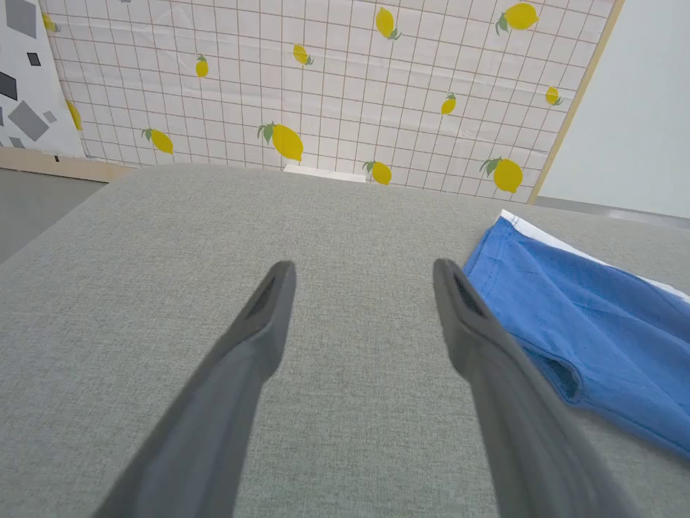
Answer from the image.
Now determine: pixel (100, 91) or the garment at pixel (611, 330), which is farther from the camera? pixel (100, 91)
What depth would a depth sensor at the camera report for pixel (408, 193)? A rough figure will do. 425 mm
What's the depth to the lemon-patterned wall at pixel (322, 86)? A rough figure will do. 796 mm
Distance from camera: which is greater, pixel (601, 326) or pixel (310, 192)? pixel (310, 192)
From the camera's point of view, how much farther is pixel (251, 237) than pixel (100, 462)? A rough figure will do. 140 mm
Tell me the distance from the camera to pixel (39, 404). A rough figure will do. 182 mm
Estimate the distance that separates the lemon-patterned wall at pixel (322, 86) and the garment at pixel (611, 330). A rough figure will do. 755 mm
How far does pixel (39, 404) sit from pixel (601, 326)? A rough figure will do. 347 mm
